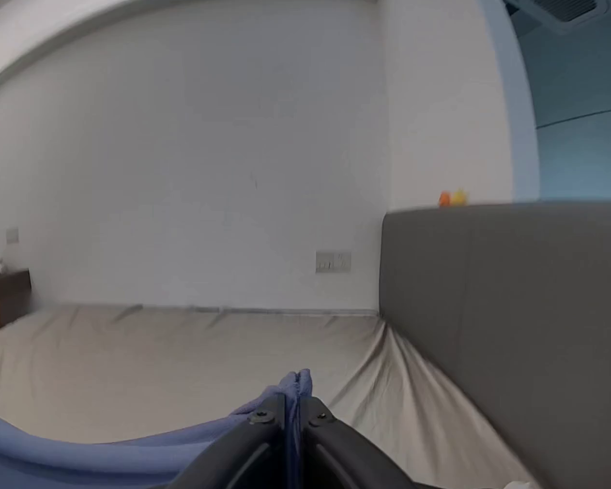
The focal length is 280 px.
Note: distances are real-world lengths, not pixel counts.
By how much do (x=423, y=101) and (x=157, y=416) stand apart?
1.337m

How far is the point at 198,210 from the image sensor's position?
4.244 feet

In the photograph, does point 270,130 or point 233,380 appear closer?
point 233,380

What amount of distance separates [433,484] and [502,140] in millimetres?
764

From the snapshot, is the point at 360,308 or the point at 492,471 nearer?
the point at 492,471

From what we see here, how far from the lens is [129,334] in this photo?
92.5 centimetres

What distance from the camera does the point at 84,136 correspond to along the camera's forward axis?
1194mm

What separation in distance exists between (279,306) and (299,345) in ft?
1.550

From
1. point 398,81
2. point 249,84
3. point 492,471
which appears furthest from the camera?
point 249,84

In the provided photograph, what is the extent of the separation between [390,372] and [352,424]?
10.39 inches

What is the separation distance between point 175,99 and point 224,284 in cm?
102.5

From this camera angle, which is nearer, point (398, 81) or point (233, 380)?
point (233, 380)

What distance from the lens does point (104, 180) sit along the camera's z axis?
1233mm

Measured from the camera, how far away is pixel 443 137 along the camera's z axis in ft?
2.734

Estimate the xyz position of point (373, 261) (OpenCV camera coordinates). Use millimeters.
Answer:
(347, 80, 1374)

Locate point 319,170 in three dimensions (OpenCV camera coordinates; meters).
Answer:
(0.071, -0.364, 1.319)

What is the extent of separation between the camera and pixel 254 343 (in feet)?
3.050

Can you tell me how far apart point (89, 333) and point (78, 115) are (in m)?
1.292

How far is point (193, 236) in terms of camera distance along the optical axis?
1302 mm

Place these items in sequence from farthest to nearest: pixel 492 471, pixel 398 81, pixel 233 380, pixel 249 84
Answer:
pixel 249 84
pixel 398 81
pixel 233 380
pixel 492 471

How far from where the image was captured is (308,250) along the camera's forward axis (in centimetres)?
135.0

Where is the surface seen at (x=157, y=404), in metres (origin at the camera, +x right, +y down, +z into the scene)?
(-0.367, 0.384, 0.530)

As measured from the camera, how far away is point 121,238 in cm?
126.9
